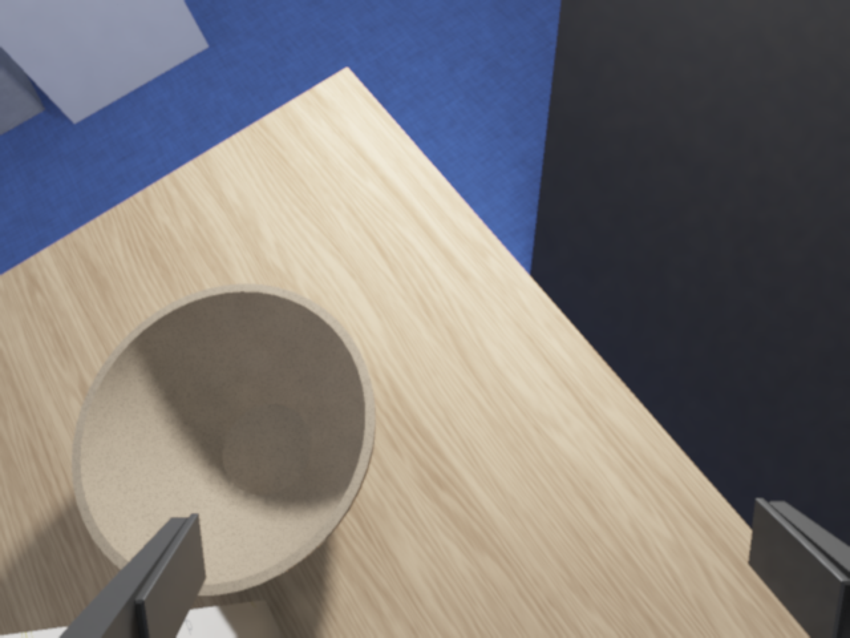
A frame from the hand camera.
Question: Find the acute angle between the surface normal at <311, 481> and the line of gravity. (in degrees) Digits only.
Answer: 40

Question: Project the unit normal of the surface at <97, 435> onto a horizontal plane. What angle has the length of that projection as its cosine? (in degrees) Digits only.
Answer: 13

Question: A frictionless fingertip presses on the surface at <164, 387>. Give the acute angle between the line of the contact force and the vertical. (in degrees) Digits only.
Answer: 54

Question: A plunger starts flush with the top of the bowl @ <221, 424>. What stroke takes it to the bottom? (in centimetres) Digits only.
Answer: 6.6

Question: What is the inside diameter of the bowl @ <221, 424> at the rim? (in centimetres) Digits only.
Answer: 14.8

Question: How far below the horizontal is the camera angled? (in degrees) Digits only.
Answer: 67

